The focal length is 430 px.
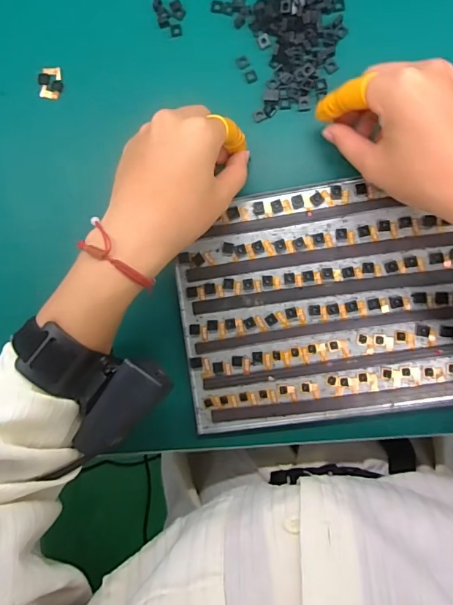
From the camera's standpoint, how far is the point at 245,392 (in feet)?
1.128

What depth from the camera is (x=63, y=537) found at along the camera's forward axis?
114.8 cm

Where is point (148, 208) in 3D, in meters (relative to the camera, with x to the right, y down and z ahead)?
(-0.047, -0.057, 0.259)

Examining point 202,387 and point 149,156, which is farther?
point 202,387

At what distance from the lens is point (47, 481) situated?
28.3 centimetres

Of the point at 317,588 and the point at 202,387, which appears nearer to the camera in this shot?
the point at 317,588

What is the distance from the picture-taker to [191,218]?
10.84 inches

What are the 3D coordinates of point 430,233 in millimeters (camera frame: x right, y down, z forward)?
(155, -53, 323)

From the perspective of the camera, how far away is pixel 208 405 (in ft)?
1.142

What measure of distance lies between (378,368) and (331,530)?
13.4 centimetres

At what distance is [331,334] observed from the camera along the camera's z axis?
13.18 inches

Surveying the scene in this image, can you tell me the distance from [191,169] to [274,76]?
133 mm

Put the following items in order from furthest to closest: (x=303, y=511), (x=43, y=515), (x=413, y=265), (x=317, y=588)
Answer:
(x=413, y=265), (x=43, y=515), (x=303, y=511), (x=317, y=588)

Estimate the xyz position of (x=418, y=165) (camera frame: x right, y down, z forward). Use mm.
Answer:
(108, -77, 239)

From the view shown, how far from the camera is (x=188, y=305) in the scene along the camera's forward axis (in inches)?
13.71

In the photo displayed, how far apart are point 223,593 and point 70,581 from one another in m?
0.112

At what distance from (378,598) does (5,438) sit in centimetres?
21.2

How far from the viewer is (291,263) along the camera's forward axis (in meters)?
0.339

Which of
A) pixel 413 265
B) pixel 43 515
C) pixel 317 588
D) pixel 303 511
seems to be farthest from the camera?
pixel 413 265

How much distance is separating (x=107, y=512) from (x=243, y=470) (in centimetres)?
98.3

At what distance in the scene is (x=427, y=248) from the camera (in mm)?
324

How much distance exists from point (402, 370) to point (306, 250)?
4.63 inches

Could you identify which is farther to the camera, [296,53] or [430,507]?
[296,53]
